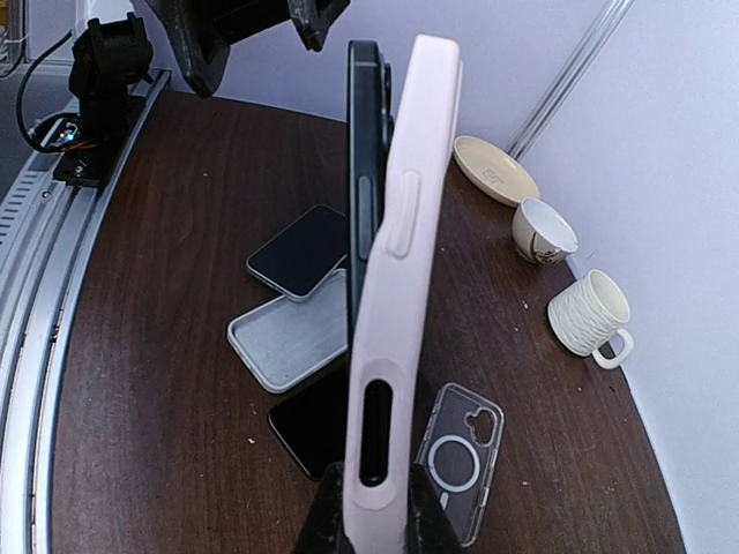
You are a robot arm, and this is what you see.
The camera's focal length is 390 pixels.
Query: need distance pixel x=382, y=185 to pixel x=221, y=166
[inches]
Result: Approx. 16.9 inches
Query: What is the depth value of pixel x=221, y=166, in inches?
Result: Approx. 17.5 inches
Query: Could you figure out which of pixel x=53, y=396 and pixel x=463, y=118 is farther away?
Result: Pixel x=463, y=118
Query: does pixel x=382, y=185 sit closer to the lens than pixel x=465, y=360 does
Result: Yep
